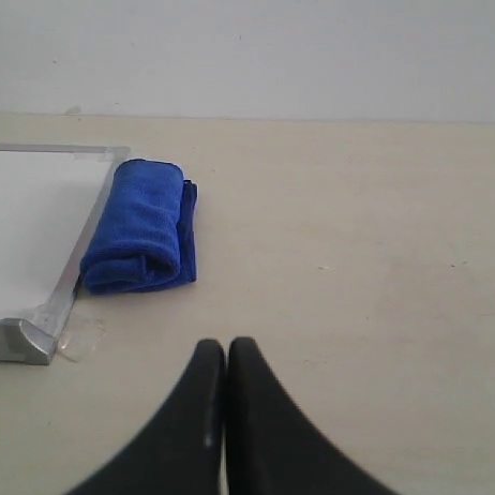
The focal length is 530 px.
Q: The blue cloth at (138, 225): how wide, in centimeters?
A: 7.8 cm
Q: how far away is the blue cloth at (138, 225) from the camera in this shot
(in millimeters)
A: 405 mm
